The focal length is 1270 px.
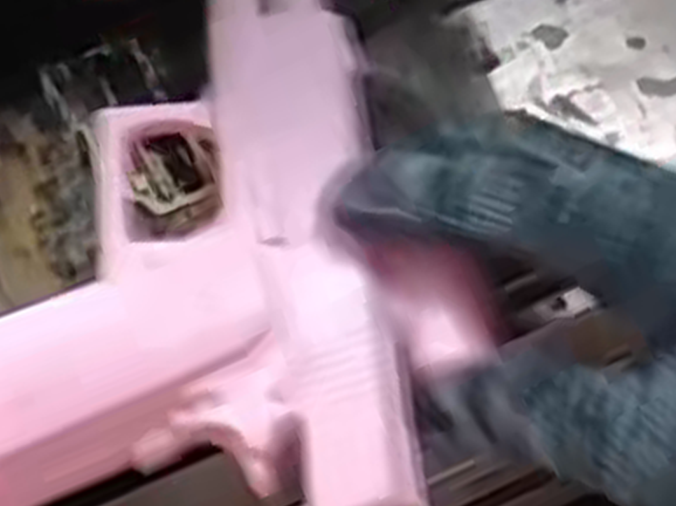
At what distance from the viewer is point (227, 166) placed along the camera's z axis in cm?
30.5

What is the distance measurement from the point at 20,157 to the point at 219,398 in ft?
0.386

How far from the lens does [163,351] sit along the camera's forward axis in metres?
0.280

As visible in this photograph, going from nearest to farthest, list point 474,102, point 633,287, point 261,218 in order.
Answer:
1. point 633,287
2. point 261,218
3. point 474,102

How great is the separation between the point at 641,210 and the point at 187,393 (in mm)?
104

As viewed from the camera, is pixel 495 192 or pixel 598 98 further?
pixel 598 98

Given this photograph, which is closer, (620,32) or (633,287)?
(633,287)

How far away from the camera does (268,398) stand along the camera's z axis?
27.8cm

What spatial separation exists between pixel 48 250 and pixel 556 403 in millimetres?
141

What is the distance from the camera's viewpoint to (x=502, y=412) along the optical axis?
0.281 metres

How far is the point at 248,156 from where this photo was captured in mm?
307

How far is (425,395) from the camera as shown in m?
0.288

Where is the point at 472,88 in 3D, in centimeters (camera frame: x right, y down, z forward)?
(4.2, -5.2, 39.9)

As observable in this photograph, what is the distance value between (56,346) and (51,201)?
0.260ft

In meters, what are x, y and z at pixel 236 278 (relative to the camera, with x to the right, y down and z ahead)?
(-0.023, 0.006, 0.289)

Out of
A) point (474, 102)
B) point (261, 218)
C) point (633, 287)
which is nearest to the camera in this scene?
point (633, 287)

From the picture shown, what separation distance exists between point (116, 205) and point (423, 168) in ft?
0.250

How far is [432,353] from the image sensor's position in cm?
29.0

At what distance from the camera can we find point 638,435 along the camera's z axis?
0.263 metres

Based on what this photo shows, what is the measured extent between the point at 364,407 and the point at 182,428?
4.0 centimetres

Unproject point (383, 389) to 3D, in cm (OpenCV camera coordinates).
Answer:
(1.0, 3.0, 28.2)

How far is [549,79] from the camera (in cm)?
40.3

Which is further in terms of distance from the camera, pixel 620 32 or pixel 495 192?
pixel 620 32
